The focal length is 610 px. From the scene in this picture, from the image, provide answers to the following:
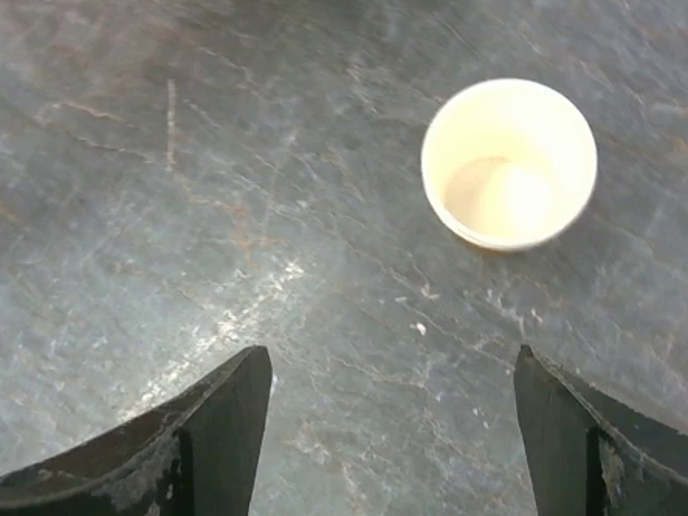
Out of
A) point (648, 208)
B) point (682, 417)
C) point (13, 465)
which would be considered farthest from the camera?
point (13, 465)

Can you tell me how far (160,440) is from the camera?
9.3 centimetres

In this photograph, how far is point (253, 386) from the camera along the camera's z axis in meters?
0.139

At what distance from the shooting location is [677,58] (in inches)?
16.02

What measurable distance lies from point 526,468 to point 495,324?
0.094m

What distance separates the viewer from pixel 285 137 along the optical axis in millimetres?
438

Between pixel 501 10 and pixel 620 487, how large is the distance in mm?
418

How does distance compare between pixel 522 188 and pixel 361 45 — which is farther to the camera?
pixel 361 45

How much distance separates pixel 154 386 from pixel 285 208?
15.0 centimetres

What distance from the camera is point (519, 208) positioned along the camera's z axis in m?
0.390

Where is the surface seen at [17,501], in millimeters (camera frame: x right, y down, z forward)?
(-34, 26, 66)

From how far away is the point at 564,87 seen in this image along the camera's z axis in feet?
1.362

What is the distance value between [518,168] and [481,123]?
0.085 metres

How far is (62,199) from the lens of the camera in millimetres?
454

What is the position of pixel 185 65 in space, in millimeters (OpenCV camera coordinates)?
(-115, -140, 460)

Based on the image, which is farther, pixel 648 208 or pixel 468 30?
pixel 468 30

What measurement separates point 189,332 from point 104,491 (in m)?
0.358

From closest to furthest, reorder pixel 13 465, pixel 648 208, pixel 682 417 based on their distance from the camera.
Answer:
1. pixel 682 417
2. pixel 648 208
3. pixel 13 465

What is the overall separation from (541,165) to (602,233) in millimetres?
100

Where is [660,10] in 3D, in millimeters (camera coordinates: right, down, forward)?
(225, -177, 415)

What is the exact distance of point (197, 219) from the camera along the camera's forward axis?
43.6 cm

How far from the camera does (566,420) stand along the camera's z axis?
10.4 centimetres
